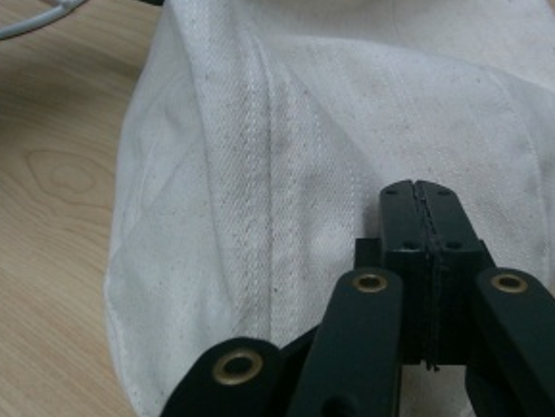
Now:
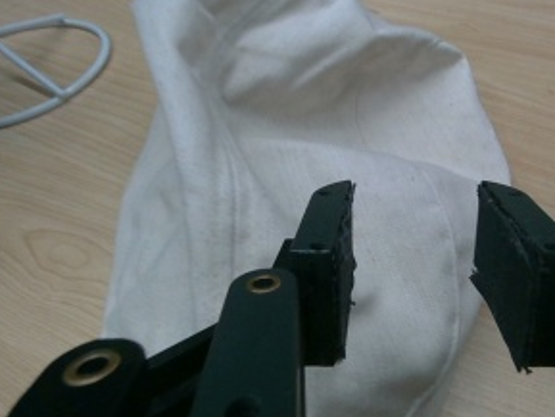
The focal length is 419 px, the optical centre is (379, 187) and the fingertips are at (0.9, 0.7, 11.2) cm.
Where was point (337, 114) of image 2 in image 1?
[371, 15]
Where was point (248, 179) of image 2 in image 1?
[283, 69]
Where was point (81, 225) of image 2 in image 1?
[85, 146]
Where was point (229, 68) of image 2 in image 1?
out of view
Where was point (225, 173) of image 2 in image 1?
[254, 58]
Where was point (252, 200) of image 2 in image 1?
[291, 97]
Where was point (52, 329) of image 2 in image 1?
[54, 258]
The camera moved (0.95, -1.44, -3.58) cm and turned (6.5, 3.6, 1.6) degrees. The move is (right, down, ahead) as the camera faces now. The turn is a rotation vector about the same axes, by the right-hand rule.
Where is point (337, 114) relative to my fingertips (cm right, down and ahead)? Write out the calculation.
Match in image 1: (371, 15)
Lens distortion: small
With the camera's turn undone = (371, 15) rotated by (-6.5, -3.6, -1.6) degrees = (341, 68)
Shift in y = 68 - 114 = -46 px
Pixels from centre = 68 - 187 = -119 px
Depth = (focal length · move down - pixels from centre · move ahead) / shift = (419 · (-1.44) - (-119) · (-3.58)) / (-46) = (-603.36 - 426.02) / (-46) = -1029.38 / (-46) = 22.4 cm
Right of the camera = (x - centre x) · depth / focal length = (337 - 379) · 22.4 / 419 = -2.2 cm
Down from the camera = (y - centre y) · depth / focal length = (114 - 187) · 22.4 / 419 = -3.9 cm
Offset = (right, down, depth) - fingertips = (-2.2, -3.9, 22.4) - (0.9, 0.7, 11.2) = (-3.1, -4.6, 11.2) cm
Would closing now pinch that exact spot? no
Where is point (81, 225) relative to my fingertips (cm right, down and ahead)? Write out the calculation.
Match in image 1: (85, 146)
Lens distortion: small
With the camera's turn undone = (85, 146) rotated by (-6.5, -3.6, -1.6) degrees = (45, 202)
Shift in x = 45 - 81 = -36 px
Pixels from centre = 45 - 379 = -334 px
Depth = (focal length · move right - pixels from centre · move ahead) / shift = (419 · 0.95 - (-334) · (-3.58)) / (-36) = (398.05 - 1195.72) / (-36) = -797.67 / (-36) = 22.2 cm
Right of the camera = (x - centre x) · depth / focal length = (81 - 379) · 22.2 / 419 = -15.8 cm
Down from the camera = (y - centre y) · depth / focal length = (225 - 187) · 22.2 / 419 = 2.0 cm
Offset = (right, down, depth) - fingertips = (-15.8, 2.0, 22.2) - (0.9, 0.7, 11.2) = (-16.7, 1.3, 11.0) cm
Would closing now pinch that exact spot? no
